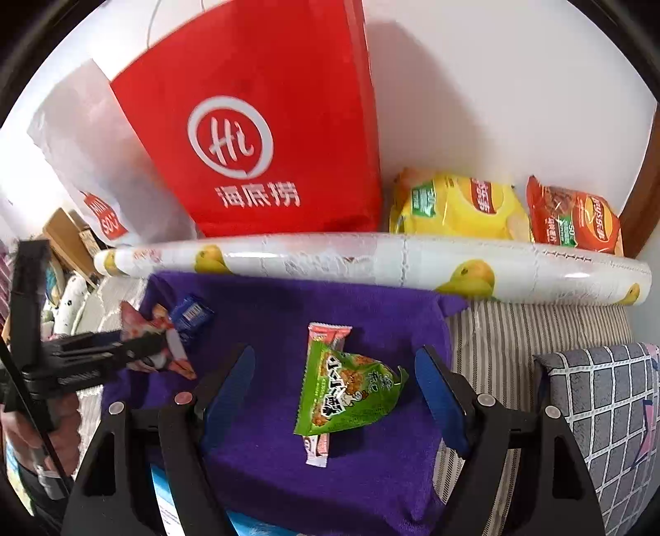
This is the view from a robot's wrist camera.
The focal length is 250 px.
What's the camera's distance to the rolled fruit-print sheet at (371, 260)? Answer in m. 0.203 m
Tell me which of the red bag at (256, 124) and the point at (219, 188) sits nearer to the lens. the red bag at (256, 124)
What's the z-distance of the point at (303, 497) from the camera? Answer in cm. 14.4 cm
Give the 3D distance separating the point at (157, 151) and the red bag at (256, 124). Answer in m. 0.124 m
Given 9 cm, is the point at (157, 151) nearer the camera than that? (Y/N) N
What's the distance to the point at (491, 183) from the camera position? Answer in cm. 24.0 cm
